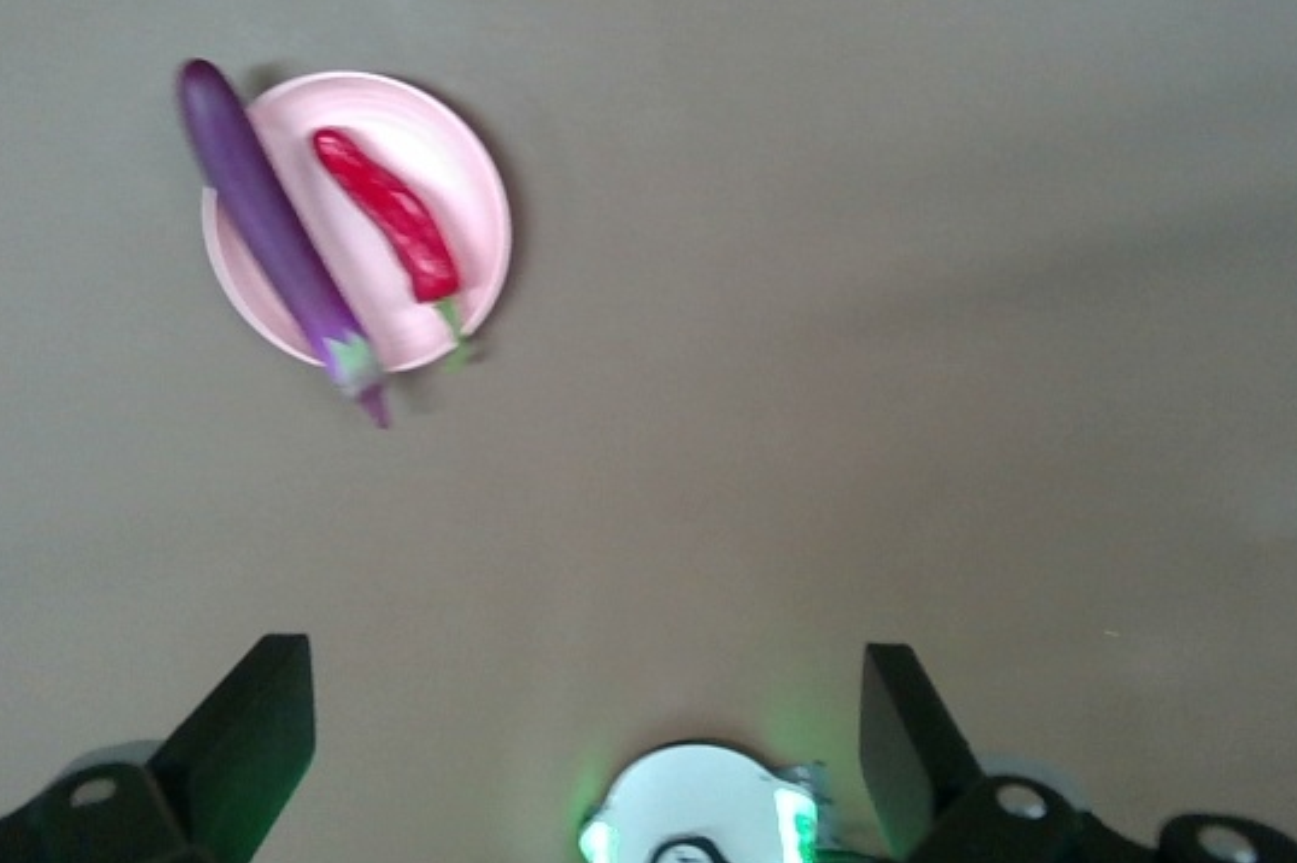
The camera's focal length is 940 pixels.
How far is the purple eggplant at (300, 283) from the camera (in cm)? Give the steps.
Real size ≈ 24.3 cm
Opposite edges: (184, 66), (374, 421)
Apparent size = sqrt((374 - 184)^2 + (421 - 66)^2) = 403 px
Distance from the camera = focal length * real size / apparent size = 940 * 24.3 / 403 = 56.7 cm
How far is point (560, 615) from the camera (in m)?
0.707
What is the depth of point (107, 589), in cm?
70.7
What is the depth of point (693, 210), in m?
0.626
